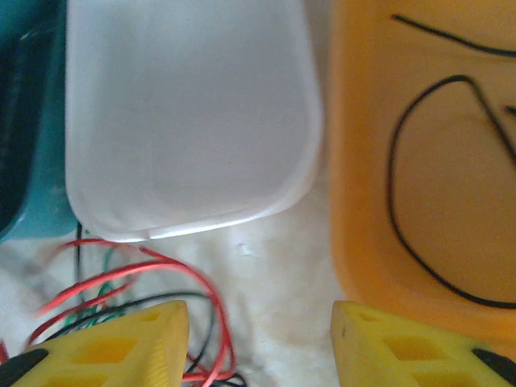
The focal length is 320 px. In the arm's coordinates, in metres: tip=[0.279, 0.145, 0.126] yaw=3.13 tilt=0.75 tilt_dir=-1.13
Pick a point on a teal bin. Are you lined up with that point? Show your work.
Teal bin: at (35, 205)
Going straight down, the gripper lands at: (328, 288)
Gap right in the image ≈ -0.184 m
Gap up in the image ≈ 0.055 m
Image right, in the arm's axes = (cos(yaw), sin(yaw)) = (cos(3.13), sin(3.13)) = (-1.000, 0.012)
Image up, in the arm's axes = (-sin(yaw), cos(yaw)) = (-0.012, -1.000)
Move = gap right × image right + gap up × image up = -0.184 × (-1.000, 0.012) + 0.055 × (-0.012, -1.000) = (0.183, -0.057) m
Goal = tip + move = (0.279, 0.145) + (0.183, -0.057) = (0.462, 0.088) m
Distance to move = √(0.183² + (-0.057)²) = 0.192 m
Lined up (within 0.02 m)? 0.192 ≥ 0.02, so no
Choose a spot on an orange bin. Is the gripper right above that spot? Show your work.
Orange bin: at (454, 171)
Going straight down, the gripper lands at: (328, 288)
Gap right in the image ≈ 0.076 m
Gap up in the image ≈ 0.066 m
Image right, in the arm's axes = (cos(yaw), sin(yaw)) = (cos(3.13), sin(3.13)) = (-1.000, 0.012)
Image up, in the arm's axes = (-sin(yaw), cos(yaw)) = (-0.012, -1.000)
Move = gap right × image right + gap up × image up = 0.076 × (-1.000, 0.012) + 0.066 × (-0.012, -1.000) = (-0.077, -0.065) m
Goal = tip + move = (0.279, 0.145) + (-0.077, -0.065) = (0.202, 0.080) m
Distance to move = √((-0.077)² + (-0.065)²) = 0.101 m
Lined up (within 0.02 m)? 0.101 ≥ 0.02, so no
